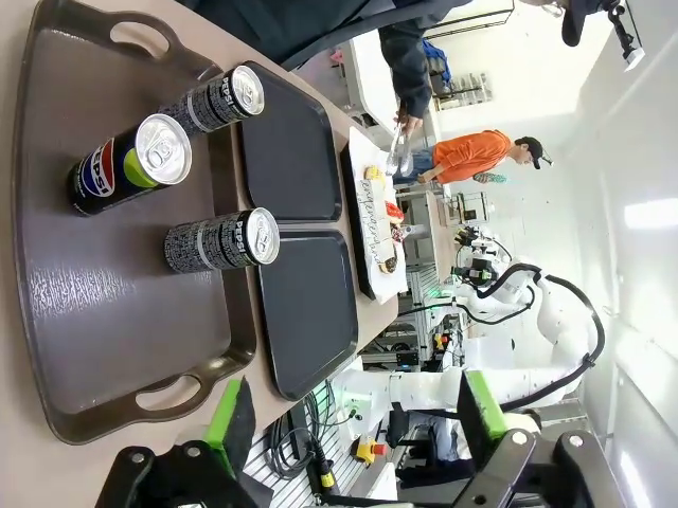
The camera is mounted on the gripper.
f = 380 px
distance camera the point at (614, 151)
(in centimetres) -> Roughly 332.8 cm.
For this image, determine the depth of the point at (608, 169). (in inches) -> Roughly 140.0 in.
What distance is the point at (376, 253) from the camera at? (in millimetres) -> Roughly 917 mm.
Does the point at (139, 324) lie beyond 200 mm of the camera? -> Yes.
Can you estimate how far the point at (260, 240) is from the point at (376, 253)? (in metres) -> Roughly 0.600 m.
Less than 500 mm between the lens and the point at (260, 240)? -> Yes.
